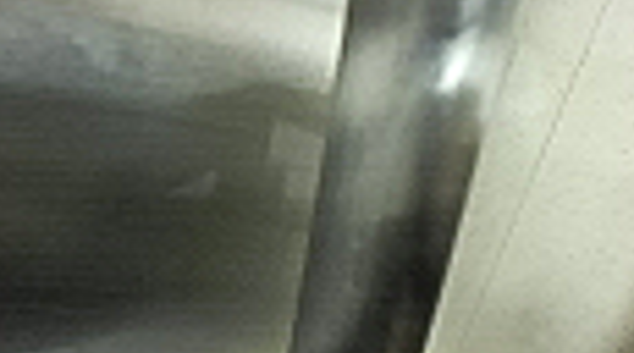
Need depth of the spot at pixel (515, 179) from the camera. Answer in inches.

30.9 inches

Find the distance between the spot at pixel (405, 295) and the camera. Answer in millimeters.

100 millimeters

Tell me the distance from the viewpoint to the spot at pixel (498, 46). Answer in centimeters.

9.1 centimeters

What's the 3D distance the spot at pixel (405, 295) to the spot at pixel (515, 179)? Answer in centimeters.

75.0 centimeters

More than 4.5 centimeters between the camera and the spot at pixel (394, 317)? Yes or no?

Yes

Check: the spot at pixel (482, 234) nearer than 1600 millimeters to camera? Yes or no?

Yes

